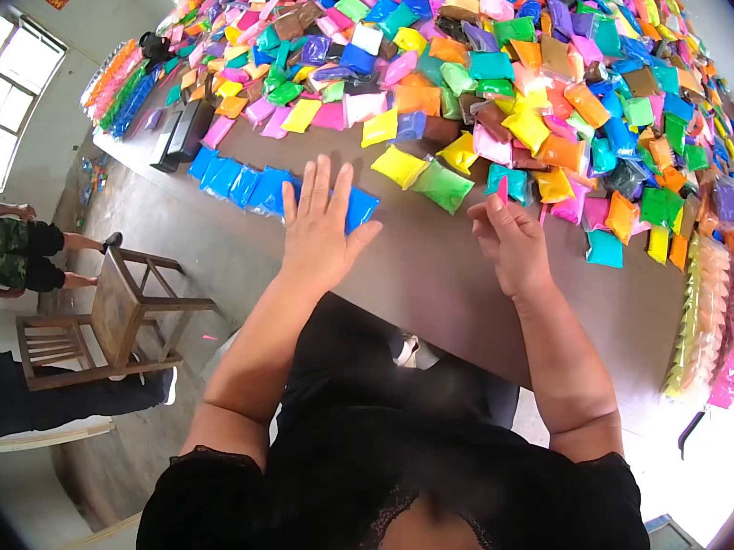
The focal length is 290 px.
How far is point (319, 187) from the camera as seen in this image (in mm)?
343

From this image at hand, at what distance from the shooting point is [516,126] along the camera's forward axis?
0.951 ft

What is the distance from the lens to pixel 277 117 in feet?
1.375

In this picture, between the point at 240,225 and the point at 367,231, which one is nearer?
the point at 367,231

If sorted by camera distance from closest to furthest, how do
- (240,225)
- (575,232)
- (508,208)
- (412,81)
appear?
(508,208)
(575,232)
(412,81)
(240,225)

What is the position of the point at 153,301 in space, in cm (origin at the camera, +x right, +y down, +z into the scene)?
(-76.7, 10.4, 84.0)

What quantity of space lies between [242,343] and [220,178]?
0.293 metres

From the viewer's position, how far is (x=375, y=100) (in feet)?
1.228

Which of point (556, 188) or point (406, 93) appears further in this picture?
point (406, 93)

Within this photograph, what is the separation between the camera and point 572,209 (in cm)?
30.9

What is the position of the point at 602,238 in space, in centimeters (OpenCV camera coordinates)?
(32.6, -4.8, 30.2)

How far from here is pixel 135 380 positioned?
1120mm

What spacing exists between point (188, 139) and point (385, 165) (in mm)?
382

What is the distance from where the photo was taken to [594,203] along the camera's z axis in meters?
0.307

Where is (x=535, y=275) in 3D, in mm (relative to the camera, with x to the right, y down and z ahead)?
(172, 2, 263)

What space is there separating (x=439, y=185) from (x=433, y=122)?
9.7cm

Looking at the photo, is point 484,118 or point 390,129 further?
point 390,129

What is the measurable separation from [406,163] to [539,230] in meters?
0.191

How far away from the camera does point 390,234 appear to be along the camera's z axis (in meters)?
0.384

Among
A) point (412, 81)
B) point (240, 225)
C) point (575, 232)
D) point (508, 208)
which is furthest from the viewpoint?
point (240, 225)

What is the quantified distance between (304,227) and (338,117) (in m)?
0.195

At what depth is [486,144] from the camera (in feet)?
1.058

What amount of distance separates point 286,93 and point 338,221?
0.265m
